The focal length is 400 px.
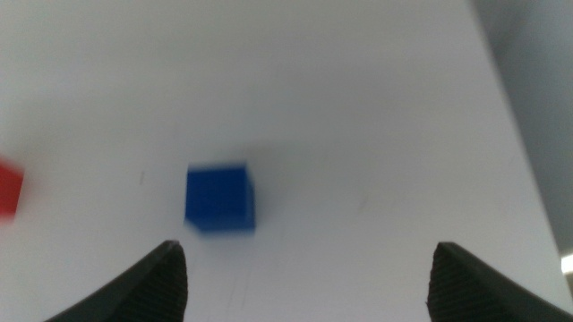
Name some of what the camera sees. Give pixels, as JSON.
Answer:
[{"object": "red cube", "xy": [10, 189]}]

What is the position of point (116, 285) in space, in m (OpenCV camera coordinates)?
(-0.035, 0.027, 0.088)

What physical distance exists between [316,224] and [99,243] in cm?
19.8

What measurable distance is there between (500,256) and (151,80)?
382 mm

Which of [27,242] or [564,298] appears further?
[27,242]

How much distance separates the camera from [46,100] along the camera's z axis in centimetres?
44.5

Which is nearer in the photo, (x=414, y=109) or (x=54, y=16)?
(x=414, y=109)

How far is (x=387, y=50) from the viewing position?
17.37 inches

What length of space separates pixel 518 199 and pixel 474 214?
0.043 meters

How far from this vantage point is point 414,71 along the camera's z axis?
1.401 feet

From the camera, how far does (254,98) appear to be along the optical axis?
0.426 meters

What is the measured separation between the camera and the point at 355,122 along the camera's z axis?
406mm

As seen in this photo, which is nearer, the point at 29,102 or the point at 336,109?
the point at 336,109

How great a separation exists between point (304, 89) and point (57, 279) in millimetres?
294

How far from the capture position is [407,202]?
366 mm

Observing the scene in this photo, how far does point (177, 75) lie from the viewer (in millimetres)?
447

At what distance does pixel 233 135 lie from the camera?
408mm

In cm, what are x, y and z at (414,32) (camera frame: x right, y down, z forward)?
(14.9, -14.4, 44.9)
